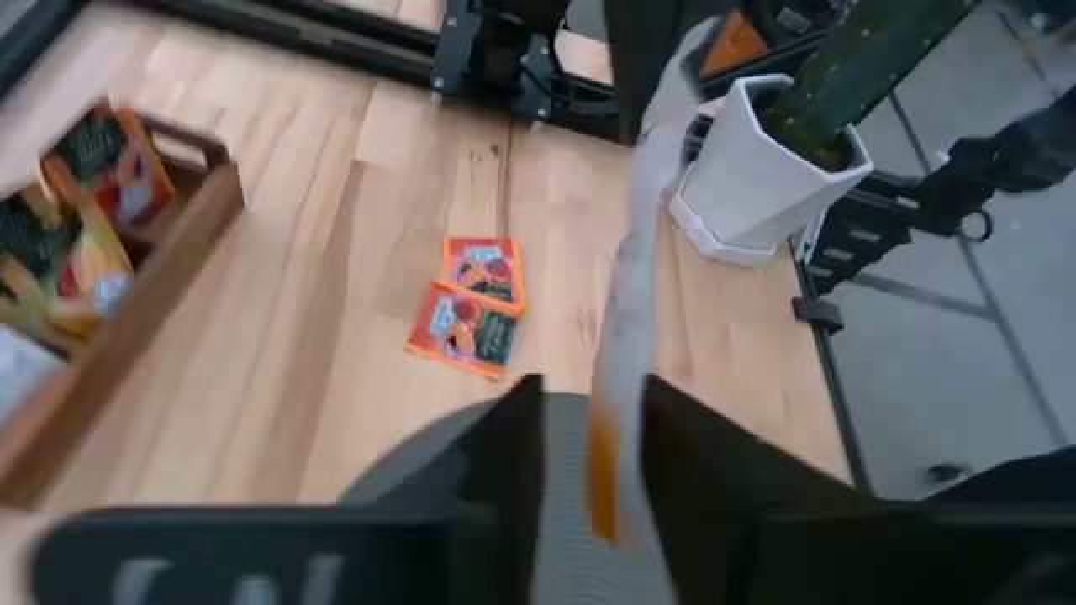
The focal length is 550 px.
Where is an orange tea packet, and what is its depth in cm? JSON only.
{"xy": [464, 326], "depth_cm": 43.0}
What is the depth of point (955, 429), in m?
1.76
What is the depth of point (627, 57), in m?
0.11
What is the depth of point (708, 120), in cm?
65.5
